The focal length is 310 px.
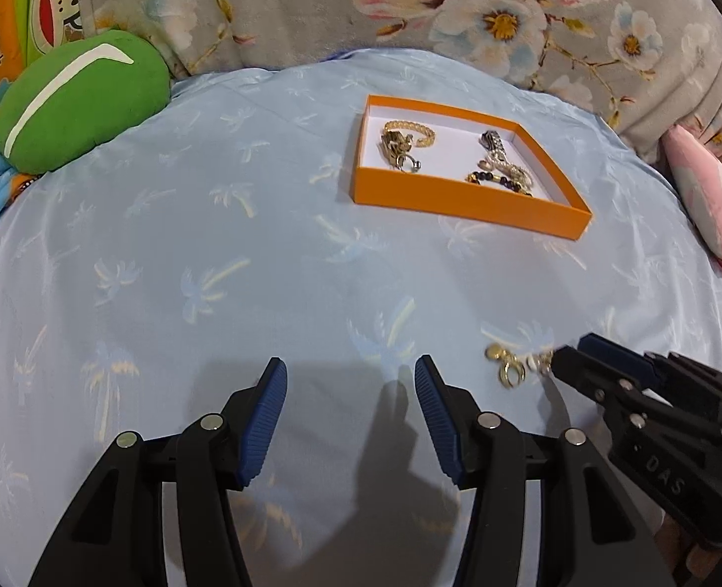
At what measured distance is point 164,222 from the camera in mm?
194

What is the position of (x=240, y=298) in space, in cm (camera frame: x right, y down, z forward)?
(-6.6, 0.3, 15.9)

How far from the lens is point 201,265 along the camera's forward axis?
0.561 ft

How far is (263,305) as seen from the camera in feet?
0.52

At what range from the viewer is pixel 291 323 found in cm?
15.4

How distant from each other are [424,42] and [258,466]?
602 mm

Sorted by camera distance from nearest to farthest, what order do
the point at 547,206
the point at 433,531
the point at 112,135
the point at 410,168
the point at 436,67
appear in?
the point at 433,531
the point at 547,206
the point at 410,168
the point at 112,135
the point at 436,67

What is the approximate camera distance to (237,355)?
0.14m

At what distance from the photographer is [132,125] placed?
33.0 cm

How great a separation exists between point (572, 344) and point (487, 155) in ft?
0.77

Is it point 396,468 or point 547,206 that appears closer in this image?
point 396,468

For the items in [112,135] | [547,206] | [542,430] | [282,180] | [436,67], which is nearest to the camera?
[542,430]

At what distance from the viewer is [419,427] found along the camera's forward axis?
125 mm

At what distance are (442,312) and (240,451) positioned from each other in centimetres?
12.8

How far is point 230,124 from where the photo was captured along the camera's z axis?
0.996 feet

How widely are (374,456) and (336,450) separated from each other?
0.053ft

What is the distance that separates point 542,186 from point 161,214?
37.1cm

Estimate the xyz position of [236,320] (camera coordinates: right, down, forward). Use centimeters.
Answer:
(-6.5, 1.4, 15.1)

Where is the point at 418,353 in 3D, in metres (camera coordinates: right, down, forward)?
(0.029, 0.030, 0.149)

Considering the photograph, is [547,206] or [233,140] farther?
[233,140]

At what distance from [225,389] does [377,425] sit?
0.07 m

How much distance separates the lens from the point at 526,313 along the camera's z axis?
0.559 ft

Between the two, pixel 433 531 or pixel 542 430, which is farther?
pixel 542 430
